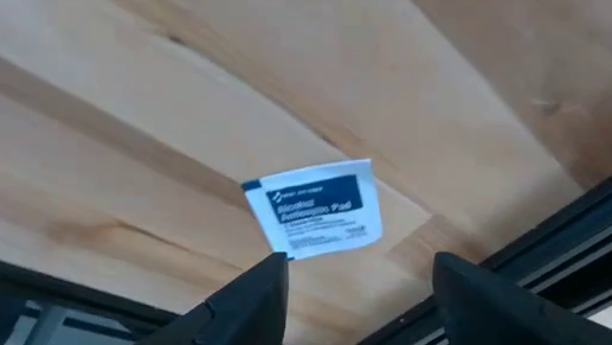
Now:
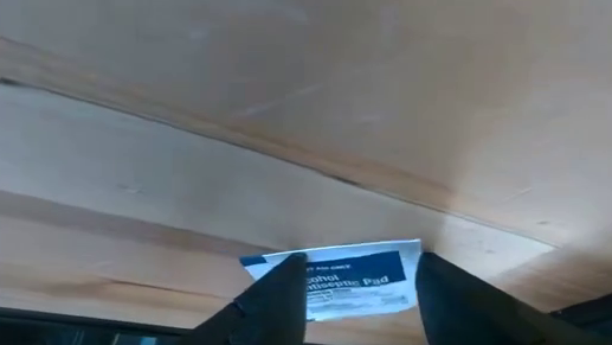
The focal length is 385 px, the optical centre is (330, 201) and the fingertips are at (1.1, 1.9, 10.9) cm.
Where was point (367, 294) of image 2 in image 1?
[335, 224]
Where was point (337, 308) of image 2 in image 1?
[312, 243]
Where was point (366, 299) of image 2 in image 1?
[334, 230]
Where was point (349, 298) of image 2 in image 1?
[322, 229]
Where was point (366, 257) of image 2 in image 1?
[333, 180]
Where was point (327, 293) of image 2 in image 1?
[305, 223]
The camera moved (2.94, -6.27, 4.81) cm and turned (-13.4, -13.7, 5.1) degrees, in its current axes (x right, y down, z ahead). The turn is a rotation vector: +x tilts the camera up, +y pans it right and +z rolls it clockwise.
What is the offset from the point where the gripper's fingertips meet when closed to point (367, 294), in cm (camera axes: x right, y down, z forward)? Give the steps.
Same point in image 1: (335, 224)
Lens distortion: small
Corrected for the turn = (335, 224) rotated by (13.4, 13.7, -5.1) degrees = (428, 127)
Shift in y = 127 − 294 = -167 px
Pixels from centre = 127 − 201 = -74 px
Depth = (focal length × move down − pixels from centre × move ahead) / shift = (385 × (-6.27) − (-74) × 4.81) / (-167) = (-2413.95 − (-355.94)) / (-167) = -2058.01 / (-167) = 12.3 cm
Right of the camera = (x − centre x) × depth / focal length = (367 − 330) × 12.3 / 385 = 1.2 cm
Down from the camera = (y − centre y) × depth / focal length = (294 − 201) × 12.3 / 385 = 3.0 cm
Offset = (right, down, depth) − fingertips = (1.2, 3.0, 12.3) − (1.1, 1.9, 10.9) = (0.1, 1.1, 1.4) cm
Between the fingers? maybe
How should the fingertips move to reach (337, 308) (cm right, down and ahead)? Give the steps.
Same point in image 1: (312, 243)
Lens distortion: small
Corrected for the turn = (312, 243) rotated by (13.4, 13.7, -5.1) degrees = (405, 149)
Shift in y = 149 − 308 = -159 px
Pixels from centre = 149 − 201 = -52 px
Depth = (focal length × move down − pixels from centre × move ahead) / shift = (385 × (-6.27) − (-52) × 4.81) / (-159) = (-2413.95 − (-250.12)) / (-159) = -2163.83 / (-159) = 13.6 cm
Right of the camera = (x − centre x) × depth / focal length = (337 − 330) × 13.6 / 385 = 0.2 cm
Down from the camera = (y − centre y) × depth / focal length = (308 − 201) × 13.6 / 385 = 3.8 cm
Offset = (right, down, depth) − fingertips = (0.2, 3.8, 13.6) − (1.1, 1.9, 10.9) = (-0.9, 1.9, 2.7) cm
Between the fingers? no
